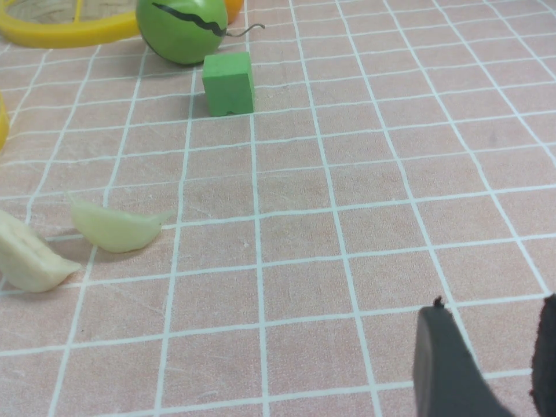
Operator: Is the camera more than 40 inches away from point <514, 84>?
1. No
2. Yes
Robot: 1
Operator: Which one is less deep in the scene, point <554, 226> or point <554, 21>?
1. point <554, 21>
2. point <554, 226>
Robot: 2
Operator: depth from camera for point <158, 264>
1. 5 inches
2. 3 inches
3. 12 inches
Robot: 3
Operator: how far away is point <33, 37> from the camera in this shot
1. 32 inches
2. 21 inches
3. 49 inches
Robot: 2
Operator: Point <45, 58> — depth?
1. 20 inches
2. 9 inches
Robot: 1
